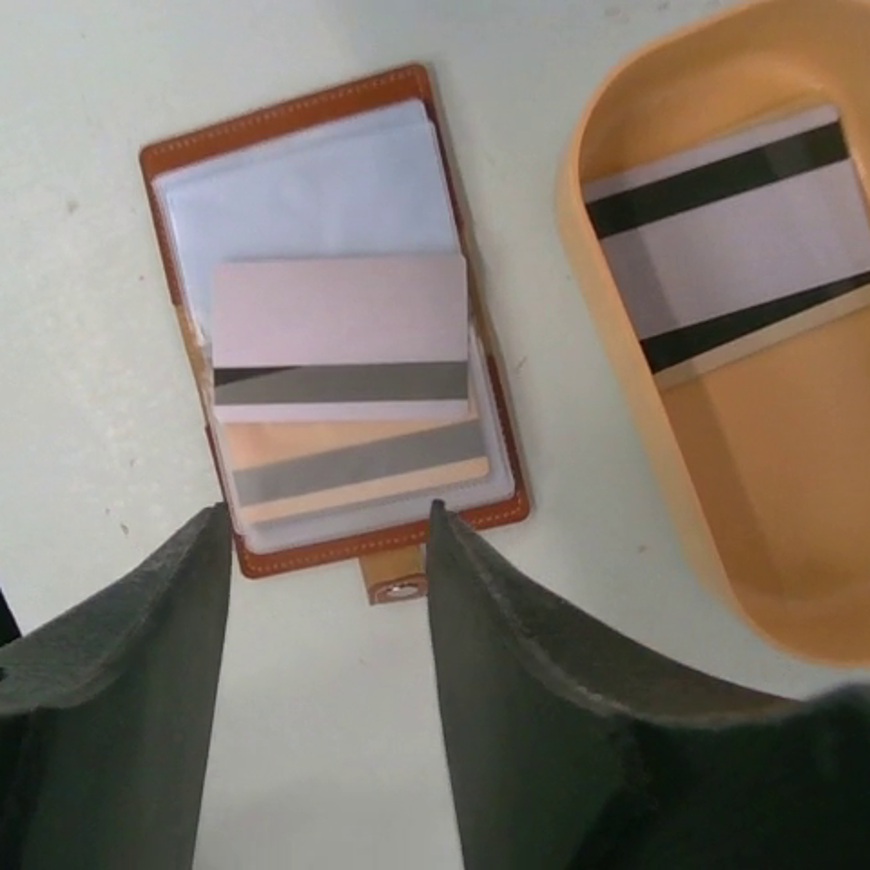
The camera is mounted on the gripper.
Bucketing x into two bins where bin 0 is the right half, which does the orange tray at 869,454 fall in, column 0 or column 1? column 0
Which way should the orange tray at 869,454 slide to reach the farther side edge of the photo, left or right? left
